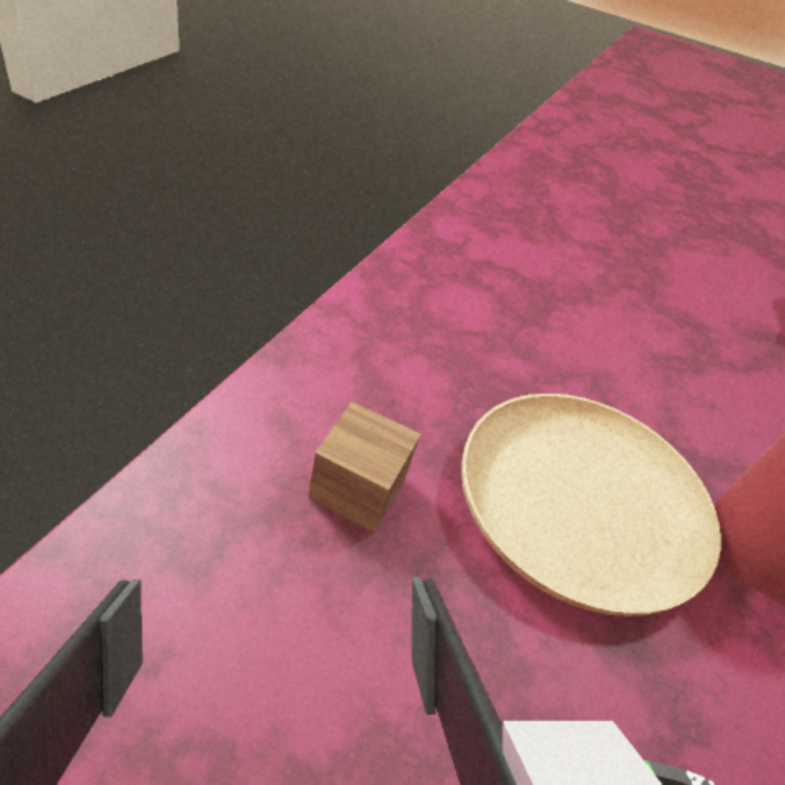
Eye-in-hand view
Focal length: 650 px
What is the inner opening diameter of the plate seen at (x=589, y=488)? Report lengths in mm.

146 mm

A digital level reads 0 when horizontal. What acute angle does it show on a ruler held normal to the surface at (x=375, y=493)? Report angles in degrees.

1°

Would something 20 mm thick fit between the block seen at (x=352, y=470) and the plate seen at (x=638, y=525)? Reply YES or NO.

YES

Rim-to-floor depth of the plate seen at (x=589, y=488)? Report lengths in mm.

17 mm

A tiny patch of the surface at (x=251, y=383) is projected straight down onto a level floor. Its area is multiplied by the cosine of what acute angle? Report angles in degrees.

0°

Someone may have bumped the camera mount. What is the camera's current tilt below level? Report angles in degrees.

46°

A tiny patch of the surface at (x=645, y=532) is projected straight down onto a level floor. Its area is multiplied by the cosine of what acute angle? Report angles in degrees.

0°

